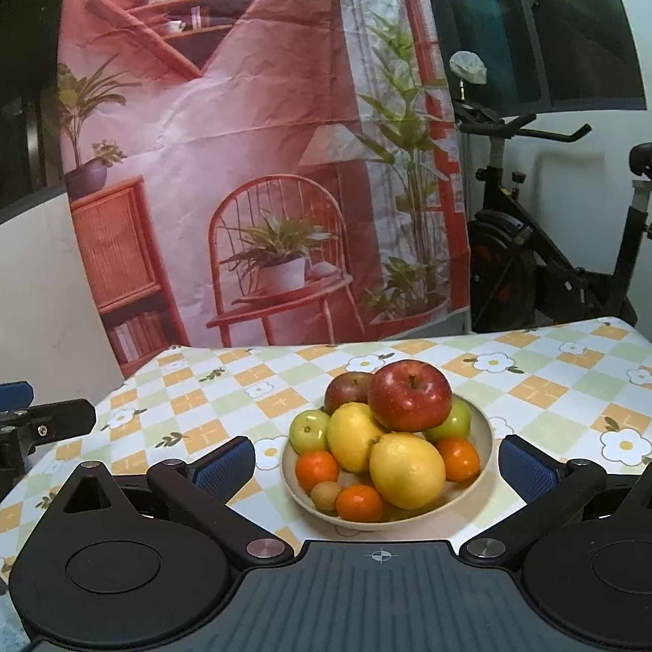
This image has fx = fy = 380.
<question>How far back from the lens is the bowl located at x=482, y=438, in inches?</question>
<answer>About 12.9 in</answer>
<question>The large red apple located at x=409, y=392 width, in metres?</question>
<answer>About 0.067 m</answer>
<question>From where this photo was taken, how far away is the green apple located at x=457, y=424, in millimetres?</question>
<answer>About 320 mm</answer>
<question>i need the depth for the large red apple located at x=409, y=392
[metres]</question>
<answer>About 0.284 m</answer>
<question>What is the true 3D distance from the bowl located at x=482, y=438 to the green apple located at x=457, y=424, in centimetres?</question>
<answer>About 3.1 cm</answer>
